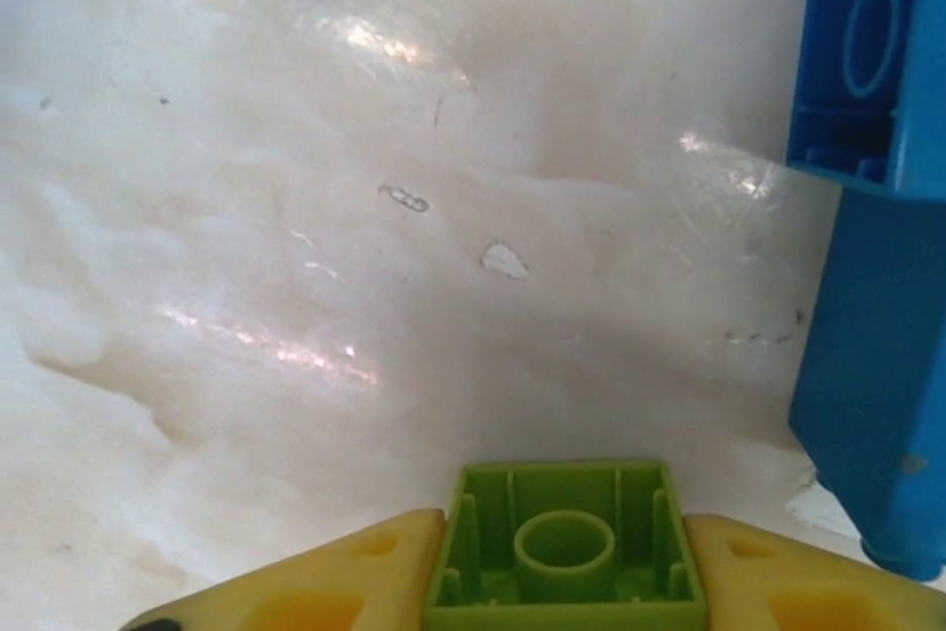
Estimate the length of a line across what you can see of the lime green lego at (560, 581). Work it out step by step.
Actual span ≈ 3.1 cm
Opposite edges: (432, 581), (699, 581)
Apparent span = 699 − 432 = 267 px
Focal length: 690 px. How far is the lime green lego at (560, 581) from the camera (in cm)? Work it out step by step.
Depth = focal length × actual span / apparent span = 690 × 3.1 / 267 = 8.0 cm
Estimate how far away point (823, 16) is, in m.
0.08
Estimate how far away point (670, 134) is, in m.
0.09
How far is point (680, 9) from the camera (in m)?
0.09
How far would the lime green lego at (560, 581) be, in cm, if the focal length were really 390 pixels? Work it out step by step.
Depth = focal length × actual span / apparent span = 390 × 3.1 / 267 = 4.5 cm
